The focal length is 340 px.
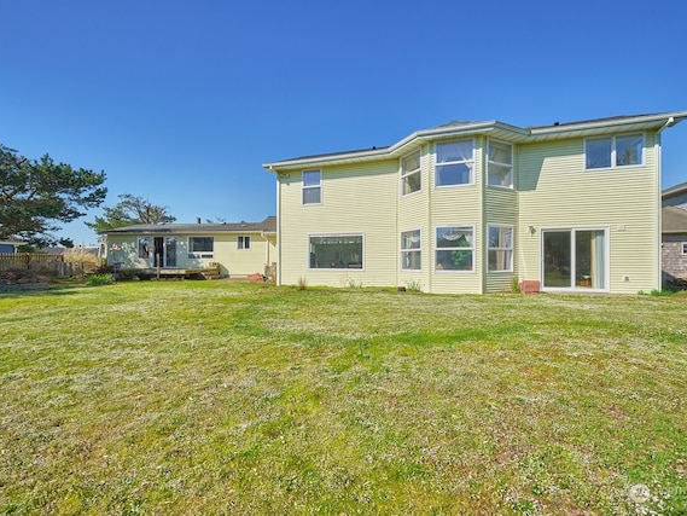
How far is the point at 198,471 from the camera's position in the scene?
2009mm

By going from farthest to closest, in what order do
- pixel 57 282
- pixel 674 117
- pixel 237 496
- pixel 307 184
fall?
pixel 57 282
pixel 307 184
pixel 674 117
pixel 237 496

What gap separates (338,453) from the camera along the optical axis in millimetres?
2180

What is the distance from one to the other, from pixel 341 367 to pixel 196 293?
361 inches

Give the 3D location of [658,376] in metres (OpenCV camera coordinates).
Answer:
(3.14, 1.18, 3.42)

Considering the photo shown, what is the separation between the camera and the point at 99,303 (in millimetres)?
8899

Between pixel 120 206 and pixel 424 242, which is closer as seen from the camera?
pixel 424 242

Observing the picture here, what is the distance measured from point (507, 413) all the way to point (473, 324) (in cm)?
328

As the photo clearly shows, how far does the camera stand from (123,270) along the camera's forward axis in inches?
735

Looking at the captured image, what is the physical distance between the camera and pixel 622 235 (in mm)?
10150

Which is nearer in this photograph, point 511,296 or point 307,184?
point 511,296

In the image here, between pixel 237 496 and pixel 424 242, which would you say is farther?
pixel 424 242

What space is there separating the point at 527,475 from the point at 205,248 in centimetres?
2058

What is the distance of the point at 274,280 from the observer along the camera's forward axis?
16.4 metres

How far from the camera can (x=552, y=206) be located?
10705 mm

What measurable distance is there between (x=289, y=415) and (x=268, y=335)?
2.71 m

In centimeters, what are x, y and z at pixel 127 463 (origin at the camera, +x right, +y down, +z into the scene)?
(-136, 129, 211)

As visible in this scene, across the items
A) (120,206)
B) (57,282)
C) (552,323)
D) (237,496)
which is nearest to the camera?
(237,496)

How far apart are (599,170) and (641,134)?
1409 mm

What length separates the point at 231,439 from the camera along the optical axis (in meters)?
2.36

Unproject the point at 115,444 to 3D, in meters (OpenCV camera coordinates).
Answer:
(-1.58, 1.29, 2.33)

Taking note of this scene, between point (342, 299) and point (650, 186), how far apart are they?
9.48 metres

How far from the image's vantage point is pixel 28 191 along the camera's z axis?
17.4m
